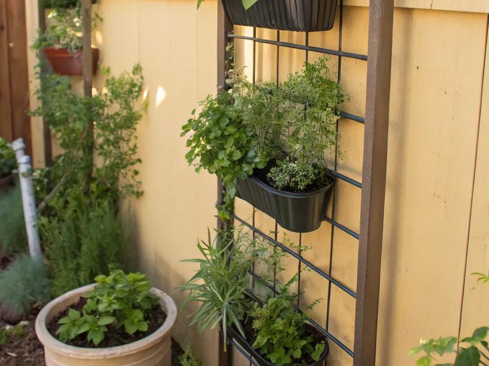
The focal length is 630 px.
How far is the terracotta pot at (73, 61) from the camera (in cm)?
400.4
